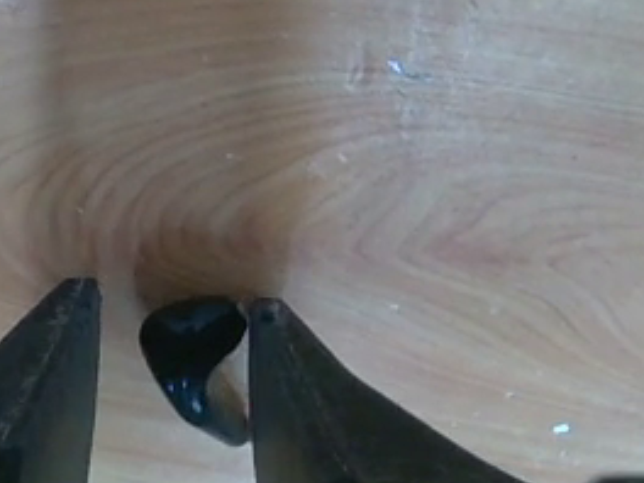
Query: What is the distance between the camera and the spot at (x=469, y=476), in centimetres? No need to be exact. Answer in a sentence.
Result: The range from the camera to the spot at (x=469, y=476) is 8 centimetres.
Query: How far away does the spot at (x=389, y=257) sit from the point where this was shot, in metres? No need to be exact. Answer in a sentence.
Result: Along the camera's viewing axis, the spot at (x=389, y=257) is 0.15 metres out.
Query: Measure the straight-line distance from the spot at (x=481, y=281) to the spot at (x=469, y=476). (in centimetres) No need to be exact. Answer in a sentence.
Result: The Euclidean distance from the spot at (x=481, y=281) to the spot at (x=469, y=476) measures 7 centimetres.
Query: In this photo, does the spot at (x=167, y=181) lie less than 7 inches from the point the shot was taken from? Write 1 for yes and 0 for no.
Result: 1
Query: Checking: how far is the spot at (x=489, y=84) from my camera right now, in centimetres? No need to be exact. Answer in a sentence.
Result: Along the camera's viewing axis, the spot at (x=489, y=84) is 13 centimetres out.
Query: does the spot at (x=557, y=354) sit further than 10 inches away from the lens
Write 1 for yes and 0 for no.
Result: 0
